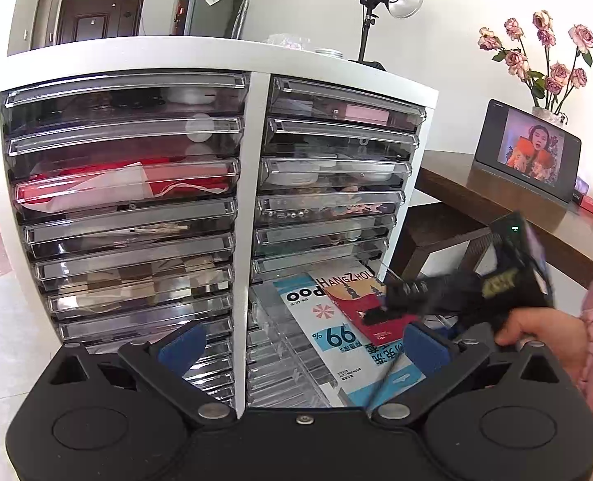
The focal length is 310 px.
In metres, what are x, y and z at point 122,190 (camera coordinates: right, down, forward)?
(-0.163, -0.048, 0.253)

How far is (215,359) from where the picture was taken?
0.432 m

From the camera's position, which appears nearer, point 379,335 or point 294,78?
point 294,78

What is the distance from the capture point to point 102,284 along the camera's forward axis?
29.0cm

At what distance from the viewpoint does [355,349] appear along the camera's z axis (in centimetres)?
36.8

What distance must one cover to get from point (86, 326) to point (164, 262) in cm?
13.0

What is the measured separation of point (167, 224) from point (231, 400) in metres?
0.372

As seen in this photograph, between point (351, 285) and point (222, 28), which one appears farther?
point (222, 28)

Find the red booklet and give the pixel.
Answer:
(362,302)

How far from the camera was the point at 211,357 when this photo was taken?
1.398 feet

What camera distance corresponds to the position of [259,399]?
21.52 inches

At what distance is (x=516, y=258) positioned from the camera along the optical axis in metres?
0.179

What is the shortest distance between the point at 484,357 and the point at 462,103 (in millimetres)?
1315

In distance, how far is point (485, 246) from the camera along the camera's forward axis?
1.015 meters

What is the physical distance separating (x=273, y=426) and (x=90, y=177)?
0.888 ft

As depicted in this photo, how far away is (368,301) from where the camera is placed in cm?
44.7

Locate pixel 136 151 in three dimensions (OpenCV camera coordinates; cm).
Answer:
(-14.7, -8.2, 24.6)

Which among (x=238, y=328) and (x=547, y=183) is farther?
(x=547, y=183)

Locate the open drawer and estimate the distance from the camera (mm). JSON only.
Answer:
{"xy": [272, 327], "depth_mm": 389}
